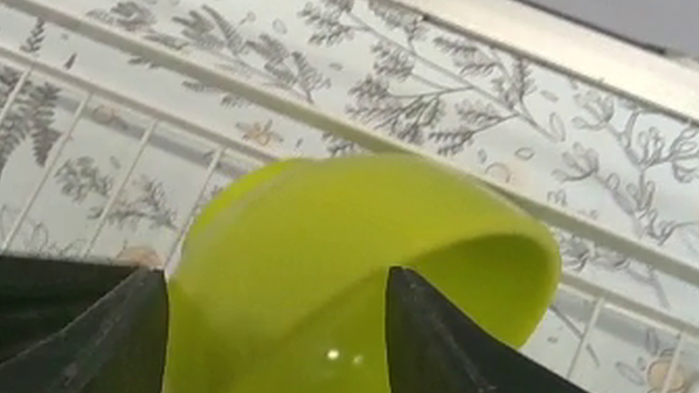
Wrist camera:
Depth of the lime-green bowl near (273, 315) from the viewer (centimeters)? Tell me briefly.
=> From where the picture was taken, the lime-green bowl near (273, 315) is about 15.6cm away.
